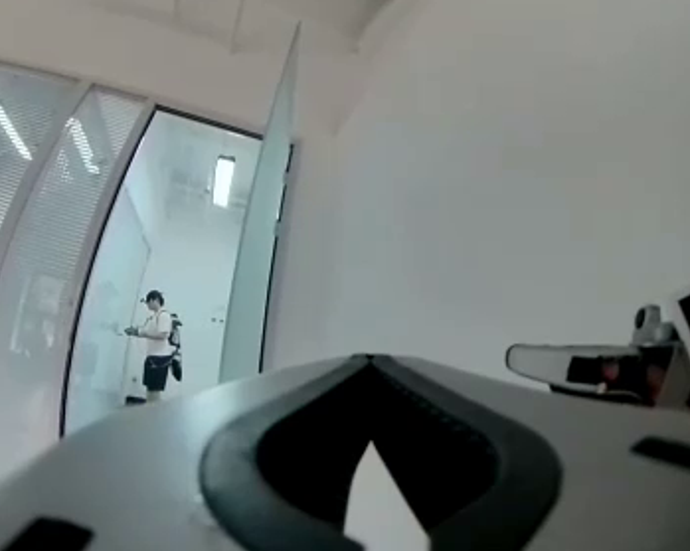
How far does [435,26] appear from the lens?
3.477ft

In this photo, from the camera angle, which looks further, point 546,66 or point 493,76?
point 493,76

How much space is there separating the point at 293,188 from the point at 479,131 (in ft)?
3.908

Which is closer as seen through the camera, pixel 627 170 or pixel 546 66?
pixel 627 170

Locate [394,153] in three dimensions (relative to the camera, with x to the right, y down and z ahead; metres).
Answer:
(0.212, -0.529, 1.201)

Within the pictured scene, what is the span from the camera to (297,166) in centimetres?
174.8

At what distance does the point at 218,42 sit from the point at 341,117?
42.39 inches

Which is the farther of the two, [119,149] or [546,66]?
[119,149]

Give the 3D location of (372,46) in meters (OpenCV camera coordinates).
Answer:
(0.193, -1.830, 1.933)

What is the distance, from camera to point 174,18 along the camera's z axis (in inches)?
60.07

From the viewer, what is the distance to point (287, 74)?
89.0 centimetres

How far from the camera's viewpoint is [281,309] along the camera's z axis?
5.085 ft

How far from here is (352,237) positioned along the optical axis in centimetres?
141.8

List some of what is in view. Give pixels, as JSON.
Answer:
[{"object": "person", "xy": [153, 342]}, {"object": "door", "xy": [275, 220]}]

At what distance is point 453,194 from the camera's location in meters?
0.834

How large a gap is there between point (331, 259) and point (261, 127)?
945 mm

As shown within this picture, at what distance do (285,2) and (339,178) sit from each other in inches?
70.58

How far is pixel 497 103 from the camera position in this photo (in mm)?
697
